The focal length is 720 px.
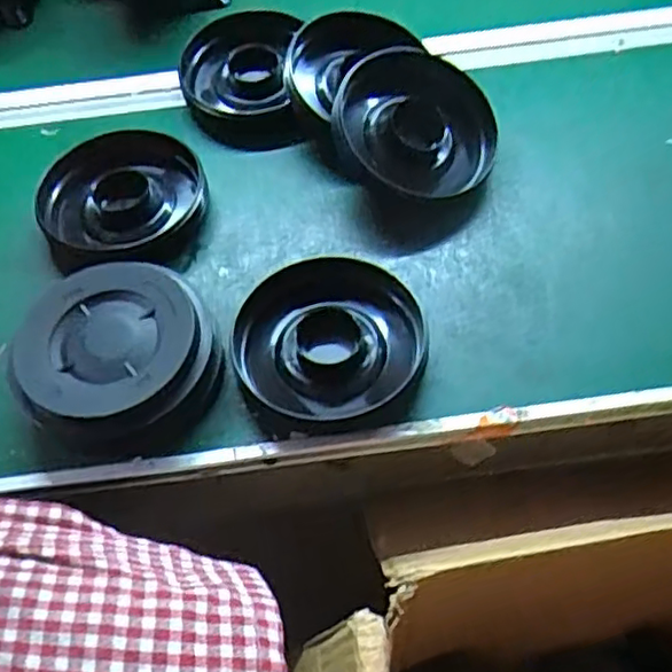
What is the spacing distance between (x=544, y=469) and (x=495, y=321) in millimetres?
175

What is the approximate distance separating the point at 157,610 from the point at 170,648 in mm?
18

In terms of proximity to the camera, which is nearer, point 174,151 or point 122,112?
point 174,151

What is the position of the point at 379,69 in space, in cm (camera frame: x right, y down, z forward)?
(3.2, -19.8, 53.3)

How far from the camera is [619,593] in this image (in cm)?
63.9

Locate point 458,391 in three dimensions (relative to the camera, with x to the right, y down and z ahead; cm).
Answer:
(7.7, 3.5, 45.3)

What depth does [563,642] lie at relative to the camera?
0.655 metres

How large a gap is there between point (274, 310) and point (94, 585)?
21.7cm

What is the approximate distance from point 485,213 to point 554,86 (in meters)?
0.165

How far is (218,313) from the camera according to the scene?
1.616ft

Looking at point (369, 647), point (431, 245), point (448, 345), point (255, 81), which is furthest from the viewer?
point (255, 81)

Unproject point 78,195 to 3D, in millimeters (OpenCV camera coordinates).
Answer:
(-194, -106, 539)

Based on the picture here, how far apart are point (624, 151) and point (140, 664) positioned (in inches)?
19.58

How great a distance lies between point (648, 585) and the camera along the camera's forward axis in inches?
25.10

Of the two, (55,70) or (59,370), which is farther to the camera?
(55,70)

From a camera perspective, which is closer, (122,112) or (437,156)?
(437,156)

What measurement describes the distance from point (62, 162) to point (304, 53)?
8.36 inches

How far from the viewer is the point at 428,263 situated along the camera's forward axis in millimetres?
511

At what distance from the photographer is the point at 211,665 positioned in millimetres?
301

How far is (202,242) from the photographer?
1.753 feet

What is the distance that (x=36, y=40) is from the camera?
26.36 inches

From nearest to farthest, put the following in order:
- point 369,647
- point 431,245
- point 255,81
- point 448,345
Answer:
point 369,647 < point 448,345 < point 431,245 < point 255,81

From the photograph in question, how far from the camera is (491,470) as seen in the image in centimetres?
58.0
